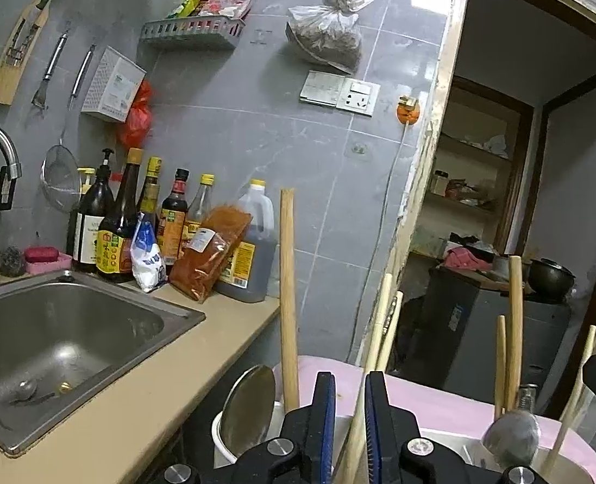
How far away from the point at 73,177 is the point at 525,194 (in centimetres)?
215.7

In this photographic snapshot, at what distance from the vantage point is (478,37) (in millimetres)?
1587

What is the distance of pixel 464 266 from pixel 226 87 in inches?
58.61

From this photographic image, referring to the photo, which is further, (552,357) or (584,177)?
(584,177)

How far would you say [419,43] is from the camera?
2.265 feet

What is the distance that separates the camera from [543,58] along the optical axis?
140.3 centimetres

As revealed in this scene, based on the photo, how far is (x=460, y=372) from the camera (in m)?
1.045

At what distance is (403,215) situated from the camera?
2.373 feet

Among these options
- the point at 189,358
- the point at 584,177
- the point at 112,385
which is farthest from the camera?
the point at 584,177

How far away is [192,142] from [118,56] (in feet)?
0.999

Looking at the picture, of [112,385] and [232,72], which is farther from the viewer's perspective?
[232,72]

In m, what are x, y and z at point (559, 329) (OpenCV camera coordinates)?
(1.041, 0.314, 0.998)

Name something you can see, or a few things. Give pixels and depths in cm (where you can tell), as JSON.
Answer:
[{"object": "thick wooden stick", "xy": [287, 299], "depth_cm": 14.4}, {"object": "open doorway", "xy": [517, 234], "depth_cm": 169.5}, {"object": "steel sink", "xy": [44, 331]}, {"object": "ladle", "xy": [510, 437], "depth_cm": 10.8}, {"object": "metal spoon", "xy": [249, 413], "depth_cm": 12.1}]

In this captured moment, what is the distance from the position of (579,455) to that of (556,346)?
989 mm

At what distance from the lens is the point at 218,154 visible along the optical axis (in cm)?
77.8

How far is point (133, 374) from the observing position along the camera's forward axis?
32.1cm

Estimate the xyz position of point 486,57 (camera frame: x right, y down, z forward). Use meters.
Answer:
(1.146, -1.276, 1.690)

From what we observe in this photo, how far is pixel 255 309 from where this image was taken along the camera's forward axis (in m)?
0.653
